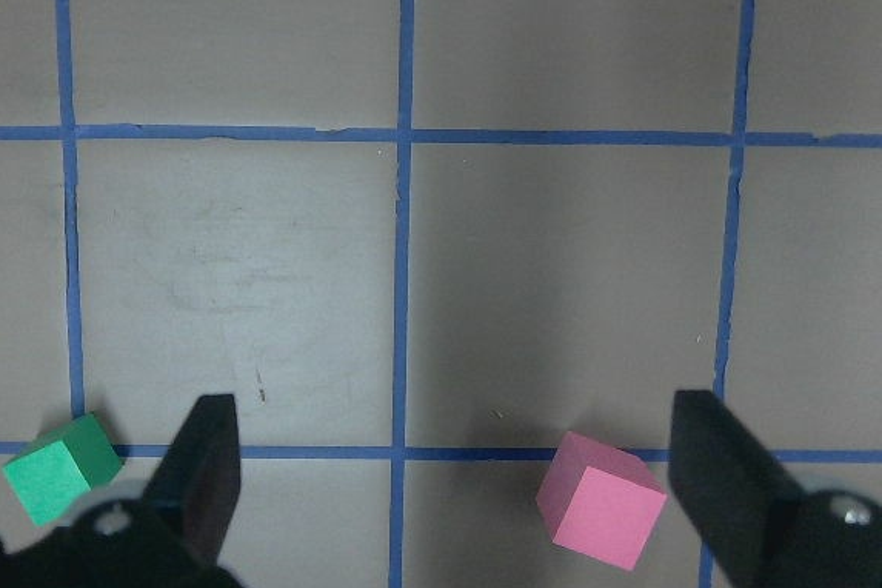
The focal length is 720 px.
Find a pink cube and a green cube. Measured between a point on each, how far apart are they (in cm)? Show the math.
Pink cube: pixel (599, 499), depth ≈ 47.8 cm
Green cube: pixel (70, 461), depth ≈ 48.2 cm
Gap across the image ≈ 35.5 cm
Depth gap = 48.2 − 47.8 = 0.4 cm
Distance = √(gap across the image² + depth gap²) = √(35.5² + 0.4²) = 35.5 cm
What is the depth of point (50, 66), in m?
0.50
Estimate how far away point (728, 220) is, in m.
0.52
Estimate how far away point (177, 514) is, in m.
0.11
